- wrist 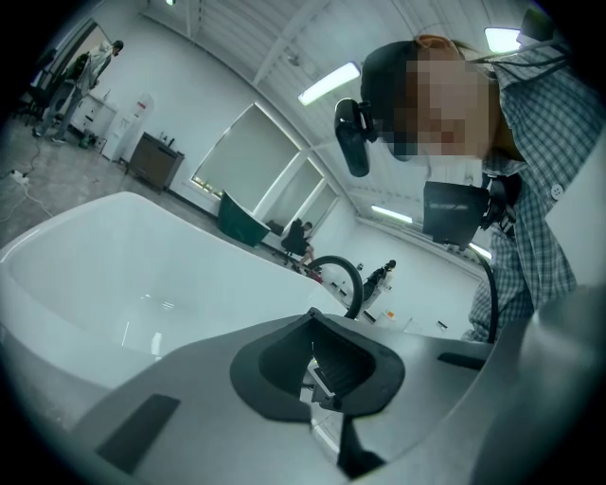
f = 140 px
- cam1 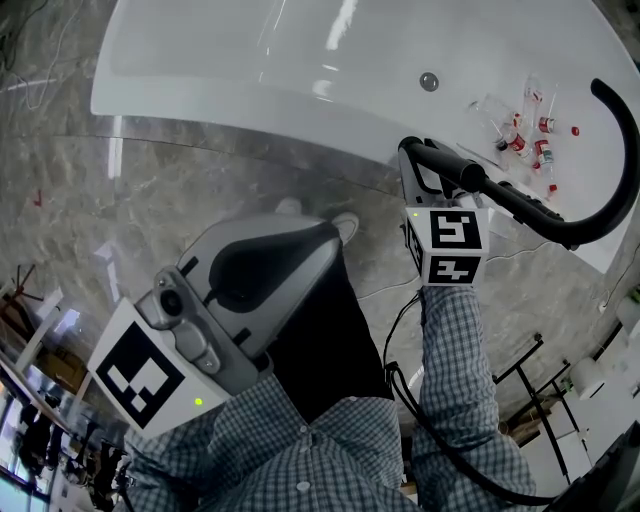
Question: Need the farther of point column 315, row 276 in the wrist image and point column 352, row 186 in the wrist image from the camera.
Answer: point column 352, row 186 in the wrist image

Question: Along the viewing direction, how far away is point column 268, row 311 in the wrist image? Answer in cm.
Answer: ~109 centimetres

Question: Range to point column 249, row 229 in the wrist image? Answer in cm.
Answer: ~282 centimetres

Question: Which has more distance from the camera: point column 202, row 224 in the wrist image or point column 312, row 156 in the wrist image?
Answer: point column 312, row 156 in the wrist image

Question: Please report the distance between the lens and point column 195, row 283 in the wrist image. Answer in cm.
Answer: ~69 centimetres

